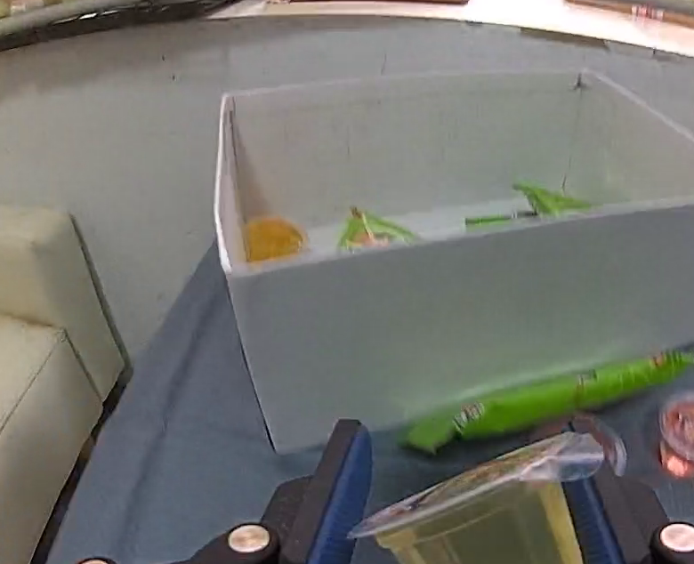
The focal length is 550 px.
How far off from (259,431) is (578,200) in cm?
32.6

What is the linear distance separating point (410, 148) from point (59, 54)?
20.20 inches

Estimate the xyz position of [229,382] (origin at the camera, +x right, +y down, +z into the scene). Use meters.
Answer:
(-0.071, 0.059, 0.317)

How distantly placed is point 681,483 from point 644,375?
0.239 feet

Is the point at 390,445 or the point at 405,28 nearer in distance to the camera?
the point at 390,445

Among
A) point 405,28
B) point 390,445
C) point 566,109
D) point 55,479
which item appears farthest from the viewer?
point 55,479

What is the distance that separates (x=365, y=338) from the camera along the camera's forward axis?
237mm

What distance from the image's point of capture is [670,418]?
23.6 cm

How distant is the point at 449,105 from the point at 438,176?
0.060 metres

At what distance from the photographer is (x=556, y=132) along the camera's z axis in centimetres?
42.1

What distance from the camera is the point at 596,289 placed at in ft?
0.823

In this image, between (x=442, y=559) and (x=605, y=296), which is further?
(x=605, y=296)

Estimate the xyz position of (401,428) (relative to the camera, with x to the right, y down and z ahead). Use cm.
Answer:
(2.8, 7.8, 28.4)

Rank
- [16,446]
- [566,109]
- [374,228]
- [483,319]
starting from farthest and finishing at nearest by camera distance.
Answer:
[16,446] → [566,109] → [374,228] → [483,319]

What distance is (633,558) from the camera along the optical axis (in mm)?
62

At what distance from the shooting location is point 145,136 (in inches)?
25.60

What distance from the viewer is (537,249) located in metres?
0.226

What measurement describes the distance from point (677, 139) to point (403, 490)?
27.7cm

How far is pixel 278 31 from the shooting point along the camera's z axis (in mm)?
538

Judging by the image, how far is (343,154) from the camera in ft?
1.309

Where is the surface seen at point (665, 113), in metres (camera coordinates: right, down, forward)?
(0.325, -0.183, 0.485)

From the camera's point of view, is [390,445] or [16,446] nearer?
[390,445]

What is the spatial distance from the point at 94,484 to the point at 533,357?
0.821 ft
